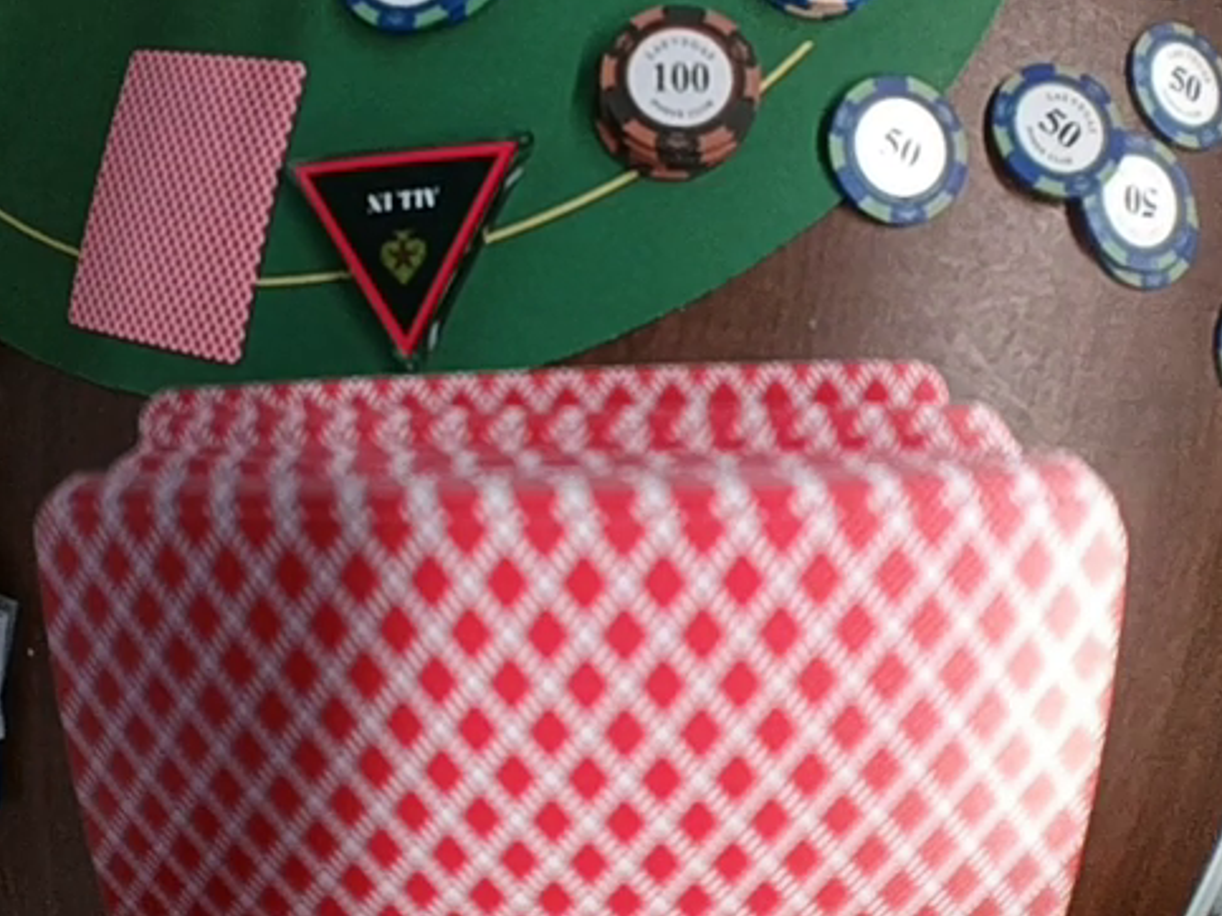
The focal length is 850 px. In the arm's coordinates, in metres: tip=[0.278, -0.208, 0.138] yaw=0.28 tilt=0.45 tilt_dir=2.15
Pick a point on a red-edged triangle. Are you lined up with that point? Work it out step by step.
Red-edged triangle: at (408, 213)
Where the gripper would land: (624, 591)
Gap right in the picture ≈ -0.053 m
Gap up in the picture ≈ 0.098 m
Picture right, in the arm's axes = (cos(yaw), sin(yaw)) = (cos(0.28), sin(0.28)) = (0.961, 0.276)
Picture up, in the arm's axes = (-sin(yaw), cos(yaw)) = (-0.276, 0.961)
Move = gap right * picture right + gap up * picture up = -0.053 * (0.961, 0.276) + 0.098 * (-0.276, 0.961) = (-0.078, 0.080) m
Goal = tip + move = (0.278, -0.208) + (-0.078, 0.080) = (0.200, -0.128) m
Distance to move = sqrt((-0.078)^2 + 0.080^2) = 0.112 m
Lined up (within 0.02 m)? 0.112 >= 0.02, so no
